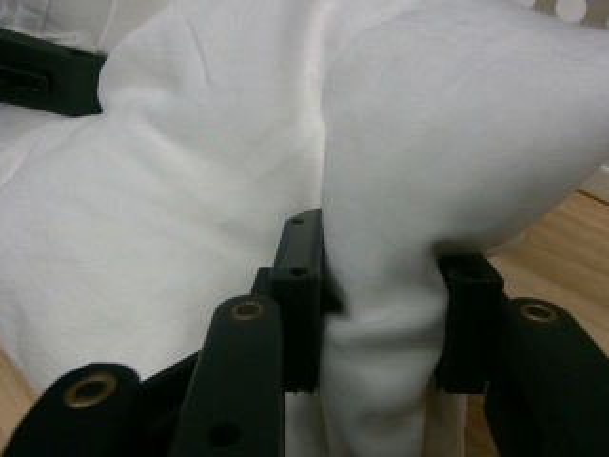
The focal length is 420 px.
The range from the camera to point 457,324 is 7.2 centimeters.
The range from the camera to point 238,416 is 4.8 centimeters.
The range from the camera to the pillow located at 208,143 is 12.0 centimeters.
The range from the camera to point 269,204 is 11.1 centimeters.
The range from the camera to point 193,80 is 12.4 centimeters.
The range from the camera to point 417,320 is 7.7 centimeters.
